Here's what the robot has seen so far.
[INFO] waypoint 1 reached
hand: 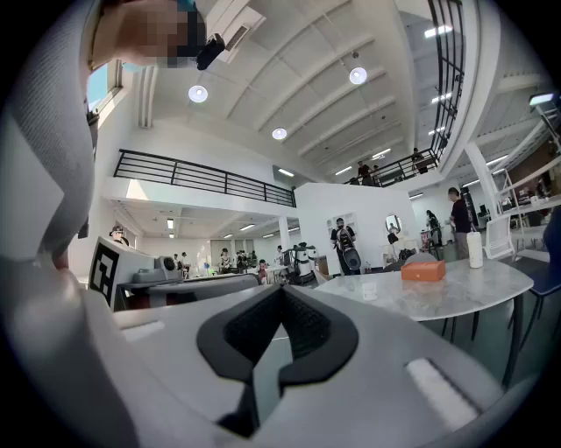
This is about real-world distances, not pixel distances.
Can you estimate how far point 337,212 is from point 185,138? 541 cm
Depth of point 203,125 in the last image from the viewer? 359 cm
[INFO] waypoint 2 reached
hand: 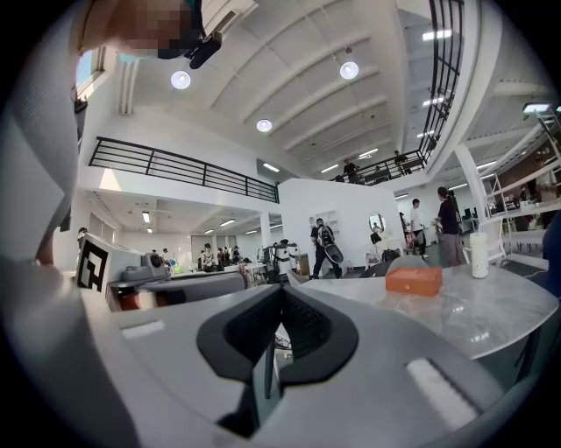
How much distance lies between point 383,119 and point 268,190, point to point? 657 cm
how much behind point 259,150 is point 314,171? 332 cm
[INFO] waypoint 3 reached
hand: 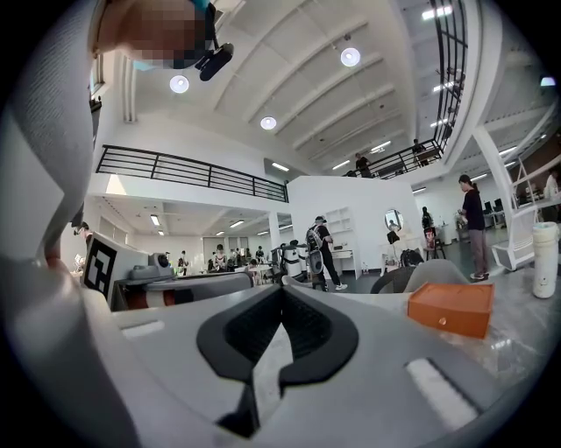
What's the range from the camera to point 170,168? 271 cm
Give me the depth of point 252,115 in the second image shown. 452 cm
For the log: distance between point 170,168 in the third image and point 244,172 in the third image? 234 cm
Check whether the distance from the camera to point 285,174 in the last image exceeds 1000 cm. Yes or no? no
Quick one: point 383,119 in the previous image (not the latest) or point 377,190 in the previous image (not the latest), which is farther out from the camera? point 383,119 in the previous image (not the latest)
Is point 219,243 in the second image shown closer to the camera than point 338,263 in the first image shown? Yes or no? no
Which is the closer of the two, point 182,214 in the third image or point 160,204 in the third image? point 160,204 in the third image
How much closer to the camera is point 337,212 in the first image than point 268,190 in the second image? 126 cm
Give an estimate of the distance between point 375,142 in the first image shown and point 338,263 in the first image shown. 699 cm
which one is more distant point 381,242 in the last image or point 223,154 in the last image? point 223,154 in the last image
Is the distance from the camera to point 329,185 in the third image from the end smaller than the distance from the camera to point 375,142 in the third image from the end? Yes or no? yes
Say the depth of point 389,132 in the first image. 508 cm
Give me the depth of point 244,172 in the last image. 442 cm
